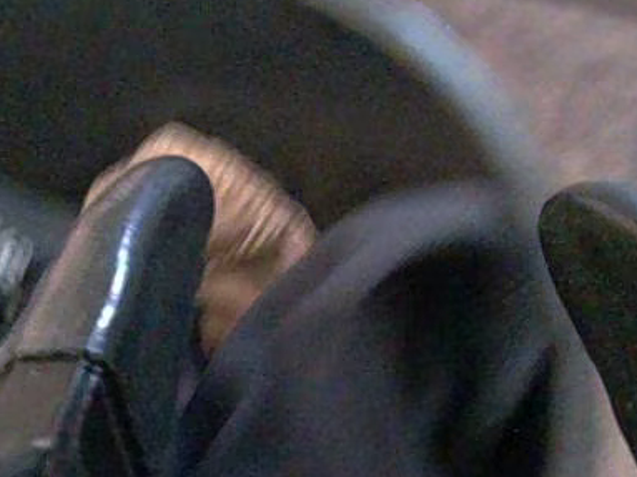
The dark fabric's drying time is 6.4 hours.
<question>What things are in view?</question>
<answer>Two dark gripper fingers, dark fabric, a tan ridged object, and a dark area with a pale curved rim are in view.</answer>
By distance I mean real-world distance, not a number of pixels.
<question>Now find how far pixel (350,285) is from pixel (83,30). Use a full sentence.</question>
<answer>The direct distance between pixel (83,30) and pixel (350,285) works out to 17.7 centimeters.</answer>
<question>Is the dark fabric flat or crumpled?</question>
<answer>Crumpled</answer>
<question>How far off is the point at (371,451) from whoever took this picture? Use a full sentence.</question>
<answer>The z-distance from the camera to the point at (371,451) is 9.7 centimeters.</answer>
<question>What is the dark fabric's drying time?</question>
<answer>The dark fabric's drying time is 6.4 hours.</answer>
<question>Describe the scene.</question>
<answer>A blurry close-up shows two dark gripper fingers at the left and right edges, with crumpled dark fabric between them. Behind the left finger is a tan, ridged object. A dark area with a pale curved rim fills the background, with a brownish surface at the upper right.</answer>
